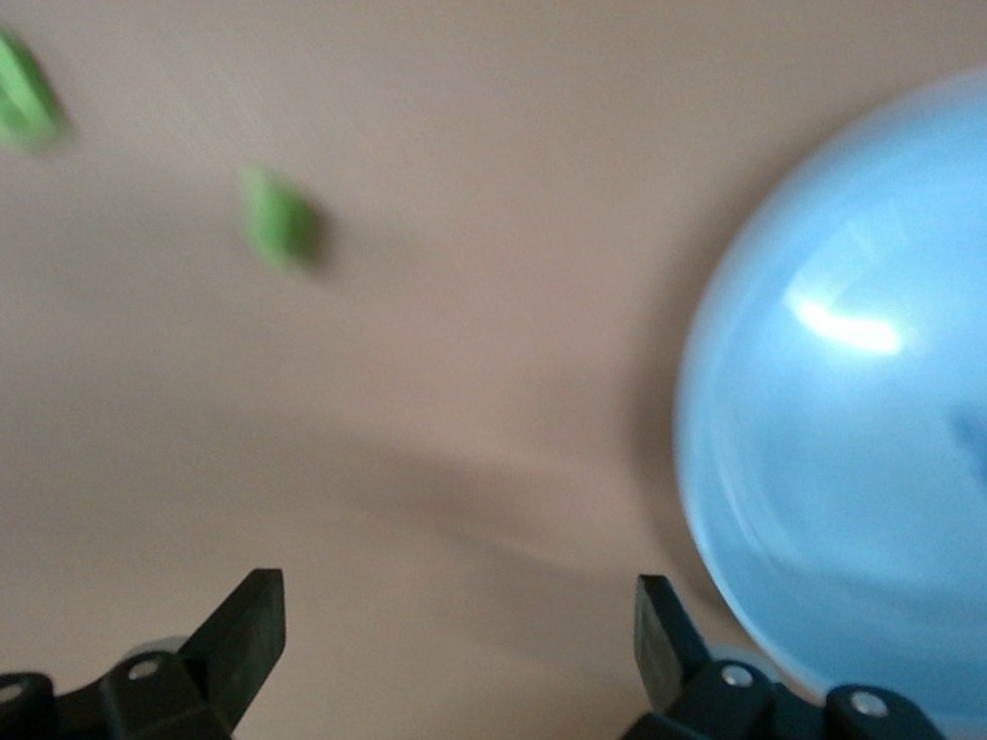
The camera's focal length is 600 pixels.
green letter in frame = yes
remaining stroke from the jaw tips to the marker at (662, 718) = not in view
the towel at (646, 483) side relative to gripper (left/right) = can't see any towel
